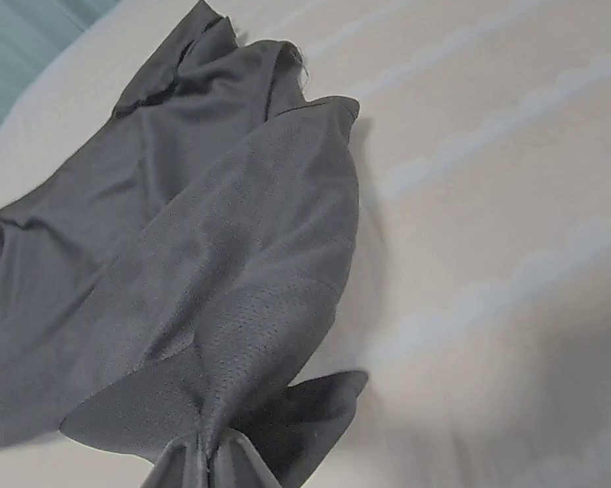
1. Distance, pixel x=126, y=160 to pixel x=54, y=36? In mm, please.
1558
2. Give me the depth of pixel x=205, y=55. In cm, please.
30
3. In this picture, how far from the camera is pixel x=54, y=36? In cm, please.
115
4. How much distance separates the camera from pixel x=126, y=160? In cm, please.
30
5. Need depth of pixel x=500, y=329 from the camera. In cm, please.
13
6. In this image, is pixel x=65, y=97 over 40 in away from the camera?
No.
